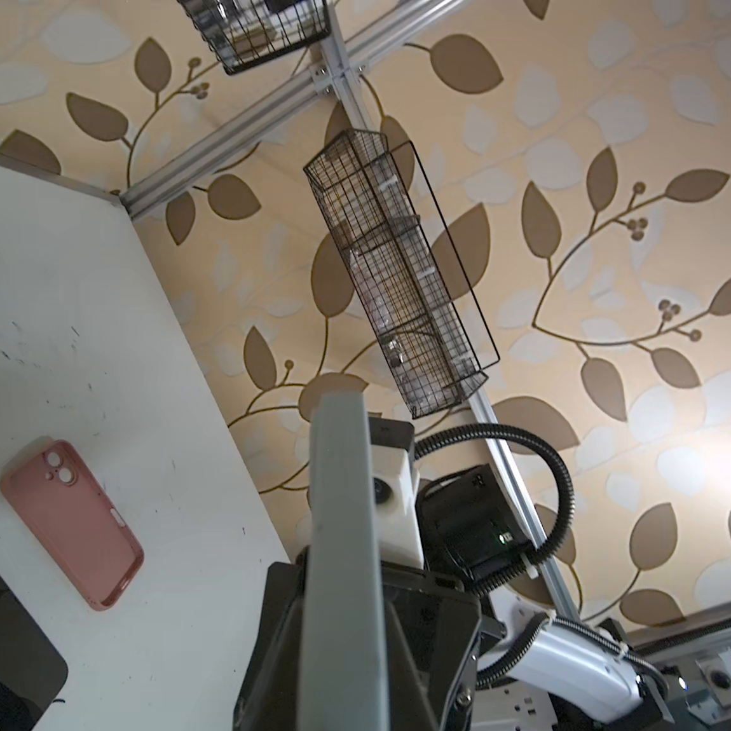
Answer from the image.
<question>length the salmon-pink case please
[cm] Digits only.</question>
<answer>14.8</answer>
